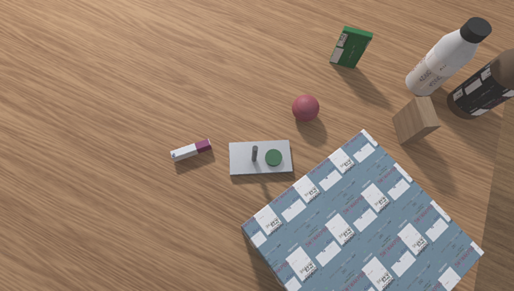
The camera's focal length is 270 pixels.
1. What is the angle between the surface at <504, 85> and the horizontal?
89 deg
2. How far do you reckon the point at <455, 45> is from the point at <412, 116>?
0.102 metres
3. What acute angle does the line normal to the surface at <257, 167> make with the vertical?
0 deg
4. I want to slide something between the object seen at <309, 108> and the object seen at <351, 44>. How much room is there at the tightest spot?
0.090 metres
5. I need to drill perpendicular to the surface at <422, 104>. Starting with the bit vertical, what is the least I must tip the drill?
0 deg
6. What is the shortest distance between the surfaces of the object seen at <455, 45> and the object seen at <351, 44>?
0.086 metres
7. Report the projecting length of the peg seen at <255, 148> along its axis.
0.045 metres
